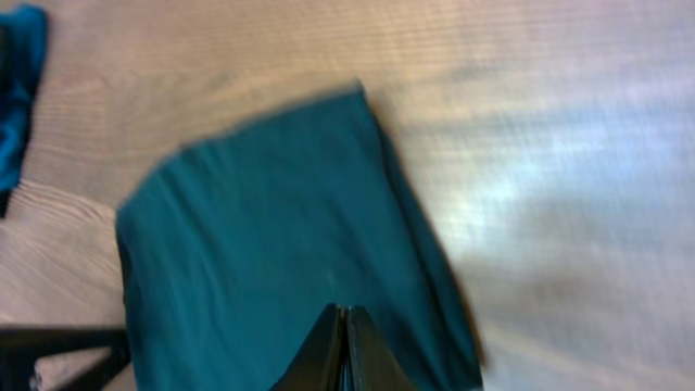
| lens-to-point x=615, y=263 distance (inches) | 6 |
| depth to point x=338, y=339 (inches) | 3 |
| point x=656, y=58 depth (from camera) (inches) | 5 |
